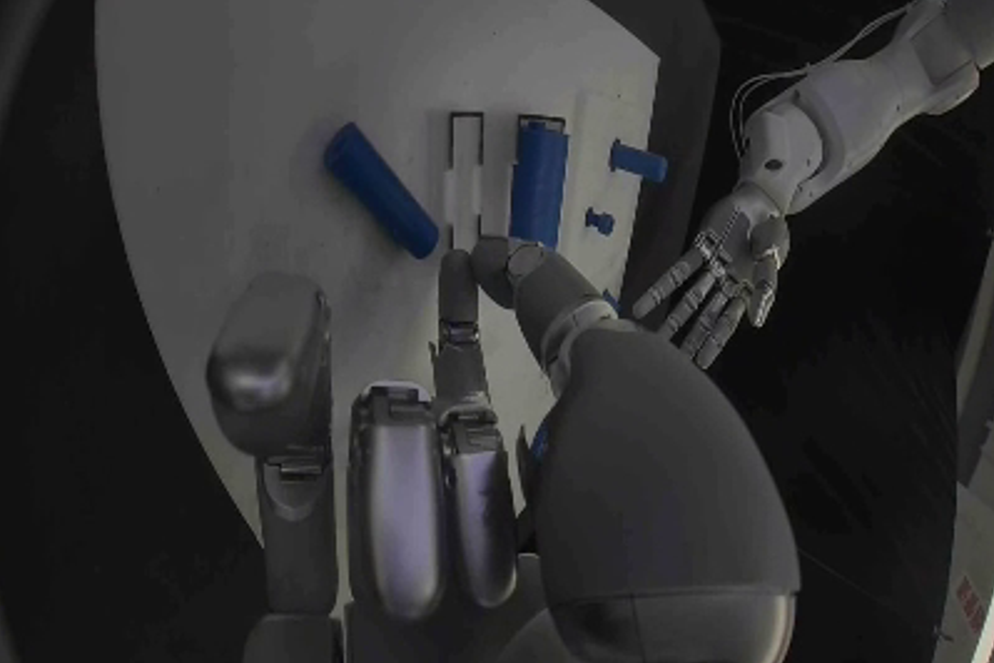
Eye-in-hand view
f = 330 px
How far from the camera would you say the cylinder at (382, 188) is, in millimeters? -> Approximately 106 millimeters.
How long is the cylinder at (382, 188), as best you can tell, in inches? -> Probably 2.1 inches.
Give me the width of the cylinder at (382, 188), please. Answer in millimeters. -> 15 millimeters wide.
